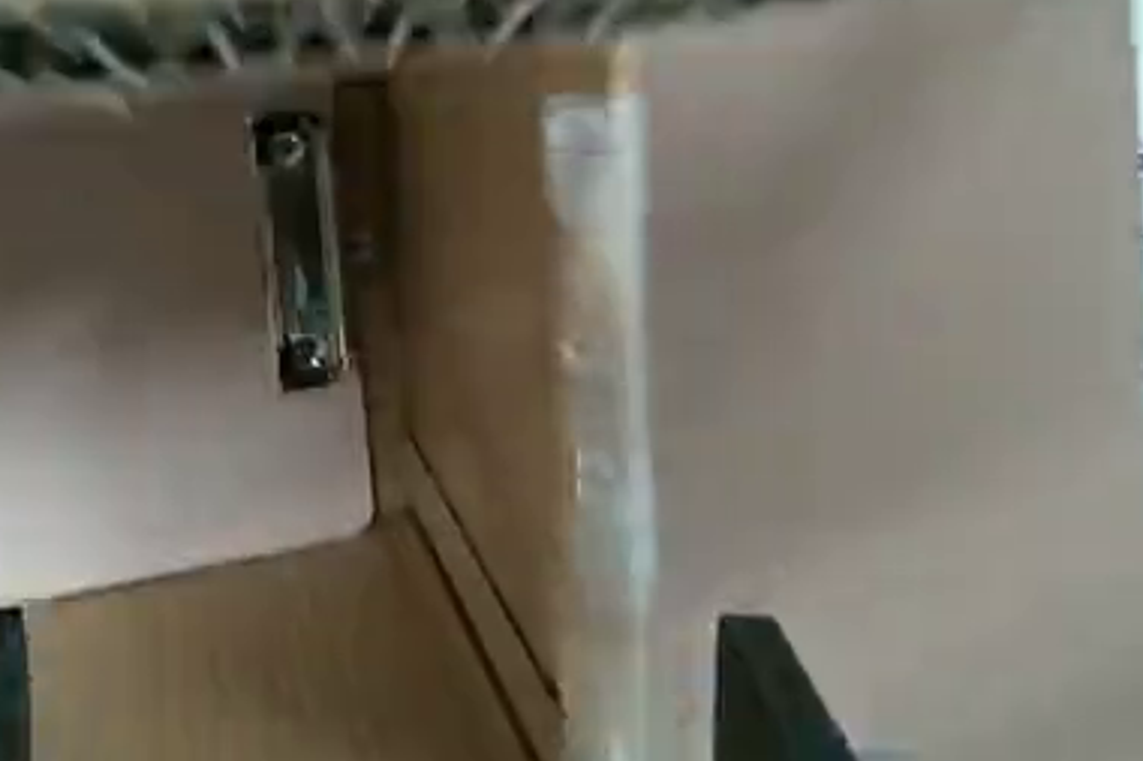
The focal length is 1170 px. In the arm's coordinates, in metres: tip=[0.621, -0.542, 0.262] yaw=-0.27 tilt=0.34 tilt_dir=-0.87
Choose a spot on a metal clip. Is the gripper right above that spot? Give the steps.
Metal clip: at (287, 139)
Going straight down, the gripper lands at: (211, 175)
Offset right in the image ≈ 0.026 m
Offset up in the image ≈ 0.010 m
Image right, in the arm's axes = (cos(yaw), sin(yaw)) = (cos(-0.27), sin(-0.27)) = (0.964, -0.267)
Image up, in the arm's axes = (-sin(yaw), cos(yaw)) = (0.267, 0.964)
Move = offset right × image right + offset up × image up = 0.026 × (0.964, -0.267) + 0.010 × (0.267, 0.964) = (0.028, 0.003) m
New position = tip + move = (0.621, -0.542) + (0.028, 0.003) = (0.649, -0.539) m
Length of the move = √(0.028² + 0.003²) = 0.028 m
Lined up (within 0.02 m)? 0.028 ≥ 0.02, so no
